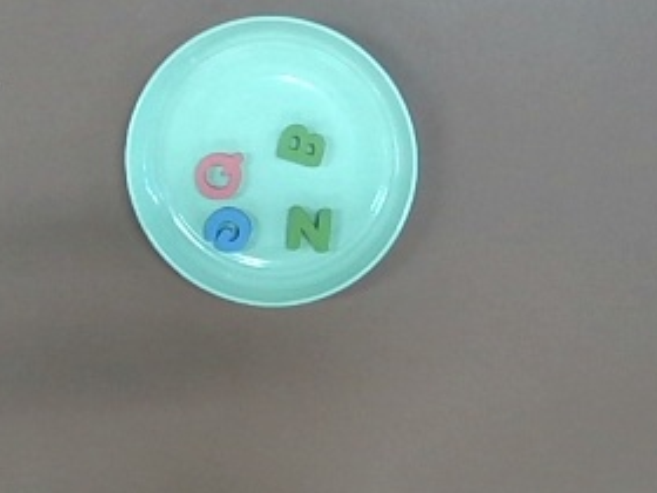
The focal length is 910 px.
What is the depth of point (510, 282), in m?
0.653
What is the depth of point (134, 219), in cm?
65.0
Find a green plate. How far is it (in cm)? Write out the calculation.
Pixel: (271, 134)
Endpoints: (168, 59), (374, 265)
Size in the image = sqrt((374 - 168)^2 + (265 - 59)^2) = 291 px
Physical size: about 19.7 cm
Distance = focal length * physical size / size in the image = 910 * 19.7 / 291 = 61.6 cm
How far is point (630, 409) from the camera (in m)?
0.669
